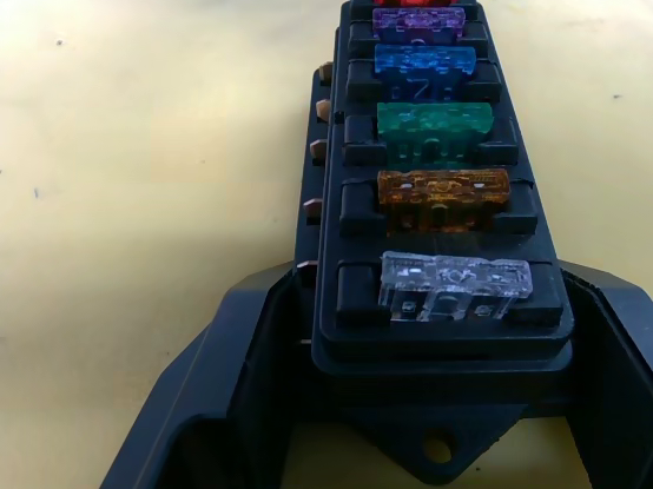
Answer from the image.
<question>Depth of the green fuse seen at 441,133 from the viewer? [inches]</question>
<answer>approx. 3.5 inches</answer>
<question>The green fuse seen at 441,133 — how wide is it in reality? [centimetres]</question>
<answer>approx. 1.1 centimetres</answer>
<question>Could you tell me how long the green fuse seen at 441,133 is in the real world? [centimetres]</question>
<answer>approx. 2.0 centimetres</answer>
